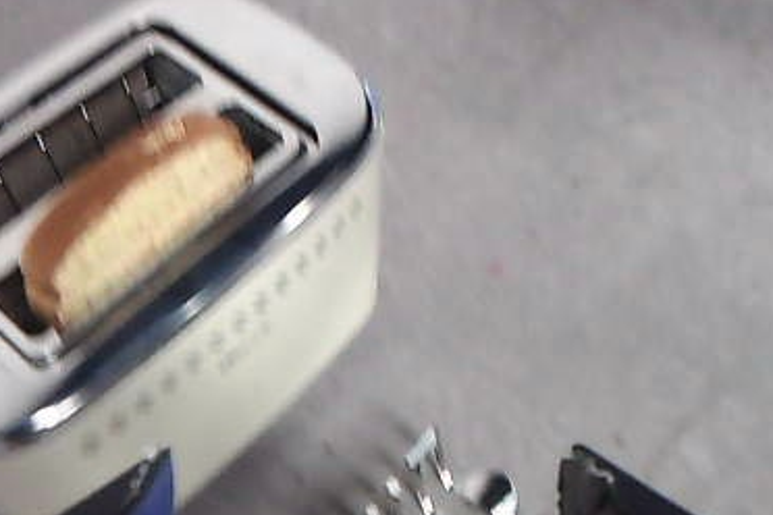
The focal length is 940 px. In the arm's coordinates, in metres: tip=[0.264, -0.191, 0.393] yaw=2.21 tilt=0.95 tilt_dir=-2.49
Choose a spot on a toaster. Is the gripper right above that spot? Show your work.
Toaster: pixel (171, 356)
Going straight down, the gripper lands: below the image
Gap right in the image ≈ -0.088 m
Gap up in the image ≈ 0.143 m
Image right, in the arm's axes = (cos(yaw), sin(yaw)) = (cos(2.21), sin(2.21)) = (-0.597, 0.803)
Image up, in the arm's axes = (-sin(yaw), cos(yaw)) = (-0.803, -0.597)
Move = gap right * image right + gap up * image up = -0.088 * (-0.597, 0.803) + 0.143 * (-0.803, -0.597) = (-0.062, -0.156) m
New position = tip + move = (0.264, -0.191) + (-0.062, -0.156) = (0.202, -0.347) m
Length of the move = sqrt((-0.062)^2 + (-0.156)^2) = 0.168 m
Lined up (within 0.02 m)? 0.168 >= 0.02, so no
